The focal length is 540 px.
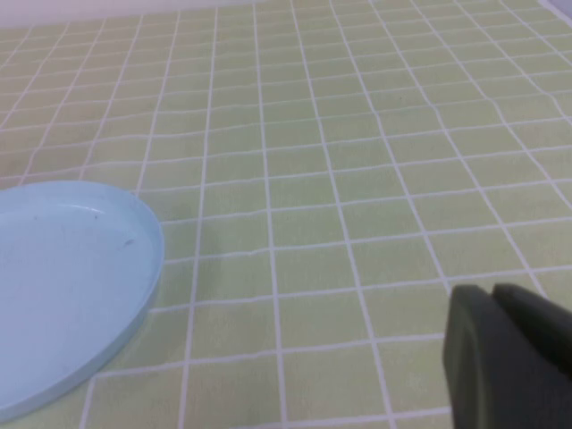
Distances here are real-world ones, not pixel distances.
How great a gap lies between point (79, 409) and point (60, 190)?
0.180 m

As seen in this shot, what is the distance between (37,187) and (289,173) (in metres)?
0.186

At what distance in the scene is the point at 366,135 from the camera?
1.491 feet

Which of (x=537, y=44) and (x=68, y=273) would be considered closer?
(x=68, y=273)

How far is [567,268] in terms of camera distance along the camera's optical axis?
1.063 ft

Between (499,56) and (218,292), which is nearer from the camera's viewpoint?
(218,292)

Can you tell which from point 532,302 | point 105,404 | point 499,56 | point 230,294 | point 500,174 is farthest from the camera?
point 499,56

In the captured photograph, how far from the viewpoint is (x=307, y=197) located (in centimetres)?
39.6

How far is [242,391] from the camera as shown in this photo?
10.93 inches

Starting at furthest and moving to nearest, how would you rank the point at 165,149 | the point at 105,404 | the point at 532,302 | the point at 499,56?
1. the point at 499,56
2. the point at 165,149
3. the point at 105,404
4. the point at 532,302

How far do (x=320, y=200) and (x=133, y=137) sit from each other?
0.636 feet

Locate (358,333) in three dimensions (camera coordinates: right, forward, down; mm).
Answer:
(41, 300, 59)

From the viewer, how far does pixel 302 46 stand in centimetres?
60.6

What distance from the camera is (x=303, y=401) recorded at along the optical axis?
0.888ft

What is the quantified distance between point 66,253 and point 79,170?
0.351 ft

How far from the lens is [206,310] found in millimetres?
321

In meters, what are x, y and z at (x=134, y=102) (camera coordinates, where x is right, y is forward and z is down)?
(-0.147, 0.536, -0.122)

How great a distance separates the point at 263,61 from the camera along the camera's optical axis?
585mm

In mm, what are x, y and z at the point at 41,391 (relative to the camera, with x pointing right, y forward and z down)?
(-119, 268, 81)

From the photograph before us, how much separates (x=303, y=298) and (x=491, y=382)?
0.808ft

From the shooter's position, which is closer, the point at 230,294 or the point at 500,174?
the point at 230,294

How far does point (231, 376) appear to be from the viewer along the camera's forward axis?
0.285 metres

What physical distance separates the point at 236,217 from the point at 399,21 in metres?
0.384
